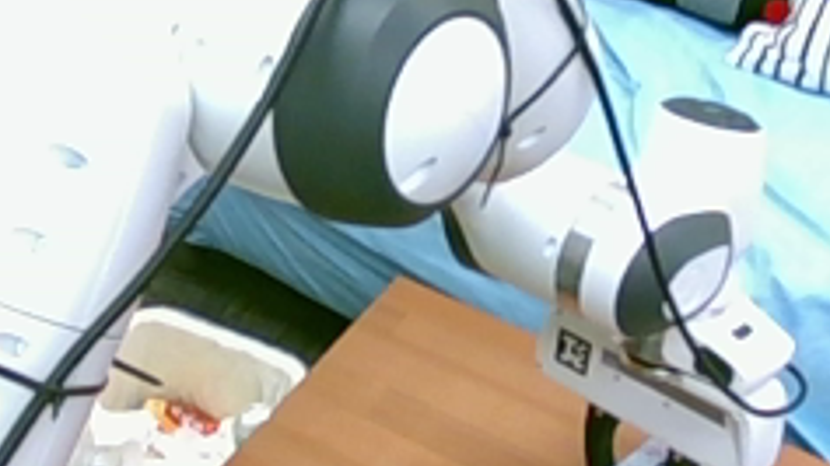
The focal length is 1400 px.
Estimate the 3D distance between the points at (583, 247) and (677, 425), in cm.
21.1
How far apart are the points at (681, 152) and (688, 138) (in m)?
0.011
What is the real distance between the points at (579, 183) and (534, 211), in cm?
3.3
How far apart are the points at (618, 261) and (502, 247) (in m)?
0.082
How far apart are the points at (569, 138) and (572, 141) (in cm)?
0.5
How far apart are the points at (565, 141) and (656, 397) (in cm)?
39.1
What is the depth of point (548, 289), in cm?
89.1
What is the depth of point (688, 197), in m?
0.866
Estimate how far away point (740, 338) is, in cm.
95.4
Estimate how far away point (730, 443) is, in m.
0.981
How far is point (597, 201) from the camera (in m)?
0.866
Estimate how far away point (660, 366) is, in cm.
99.1
